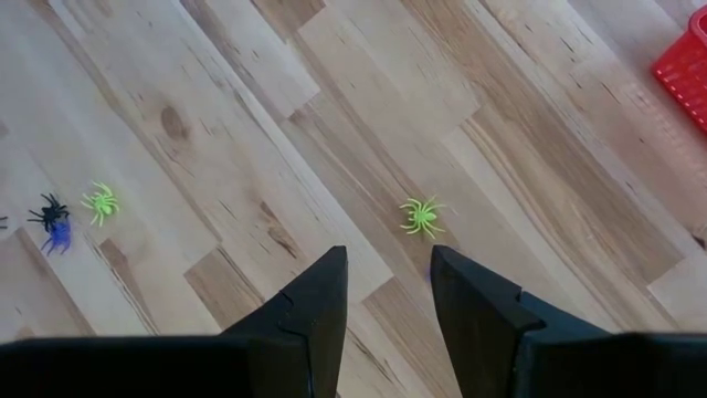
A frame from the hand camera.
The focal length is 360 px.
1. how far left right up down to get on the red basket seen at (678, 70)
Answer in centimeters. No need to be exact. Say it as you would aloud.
Right by twenty centimetres; up by five centimetres.
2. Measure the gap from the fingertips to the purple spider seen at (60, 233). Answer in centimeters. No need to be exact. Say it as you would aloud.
Thirty-two centimetres.
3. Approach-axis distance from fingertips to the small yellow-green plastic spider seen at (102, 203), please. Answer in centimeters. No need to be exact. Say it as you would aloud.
Seventeen centimetres.
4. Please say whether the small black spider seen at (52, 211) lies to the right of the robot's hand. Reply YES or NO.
NO.
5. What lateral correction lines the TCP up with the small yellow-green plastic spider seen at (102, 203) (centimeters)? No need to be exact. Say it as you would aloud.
Left by twenty-two centimetres.
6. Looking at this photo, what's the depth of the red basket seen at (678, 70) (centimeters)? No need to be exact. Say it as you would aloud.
Twenty-three centimetres.
